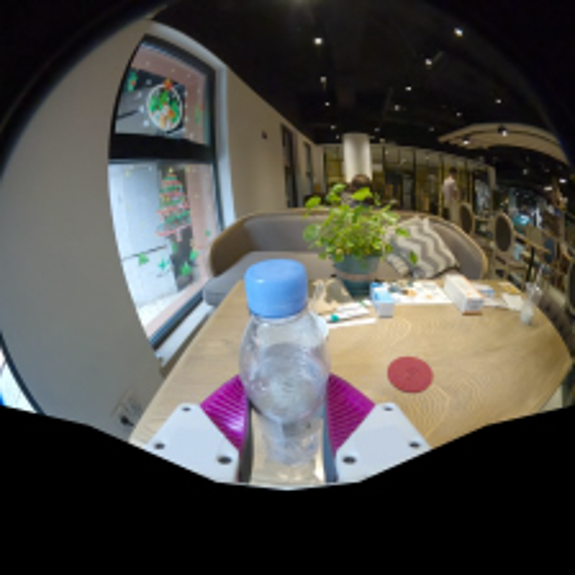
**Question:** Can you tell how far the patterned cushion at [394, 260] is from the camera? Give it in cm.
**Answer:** 132.9cm

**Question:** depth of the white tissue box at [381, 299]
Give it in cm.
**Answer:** 50.9cm

